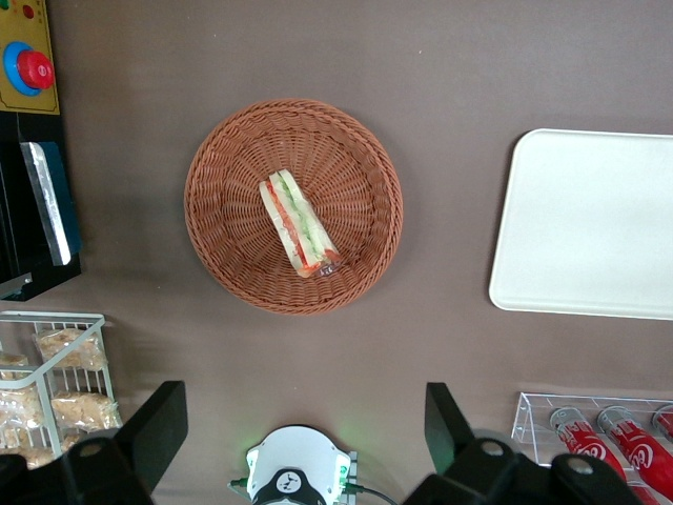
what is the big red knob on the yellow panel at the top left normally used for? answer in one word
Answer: control
Between the bottle rack at (595, 427) and the basket at (221, 159), what's closest to the camera? Answer in JSON.
Answer: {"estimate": "basket"}
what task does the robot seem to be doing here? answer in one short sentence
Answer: it seems to be moving food items between the containers on the table.
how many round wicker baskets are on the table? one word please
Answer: one
